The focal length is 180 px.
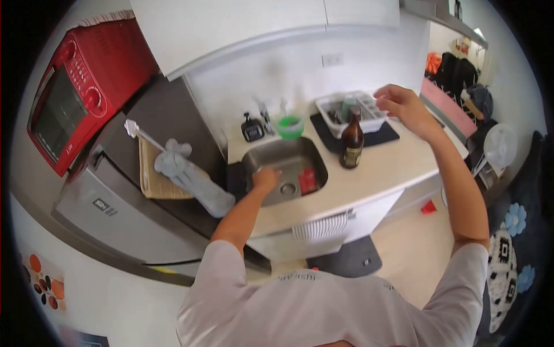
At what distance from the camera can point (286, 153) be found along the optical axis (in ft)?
3.109

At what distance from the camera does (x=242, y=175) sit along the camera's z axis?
0.882 meters

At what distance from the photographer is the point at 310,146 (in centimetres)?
93.4

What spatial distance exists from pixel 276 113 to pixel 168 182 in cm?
66.8

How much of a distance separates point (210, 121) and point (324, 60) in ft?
2.243

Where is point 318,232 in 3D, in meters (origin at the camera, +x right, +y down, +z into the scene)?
(0.168, 0.239, 0.774)

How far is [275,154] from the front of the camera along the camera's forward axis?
943 mm

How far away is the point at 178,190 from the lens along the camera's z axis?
1.381 feet

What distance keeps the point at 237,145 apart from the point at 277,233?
0.514m

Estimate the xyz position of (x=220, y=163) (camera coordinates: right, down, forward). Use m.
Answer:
(-0.303, -0.086, 0.855)

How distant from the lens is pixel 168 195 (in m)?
0.374

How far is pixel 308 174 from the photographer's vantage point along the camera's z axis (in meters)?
0.939

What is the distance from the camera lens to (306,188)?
2.984 ft

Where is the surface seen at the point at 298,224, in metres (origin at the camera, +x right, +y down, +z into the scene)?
(0.068, 0.173, 0.682)

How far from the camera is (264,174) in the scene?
57.9 cm

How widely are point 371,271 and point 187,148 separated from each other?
146.9 cm
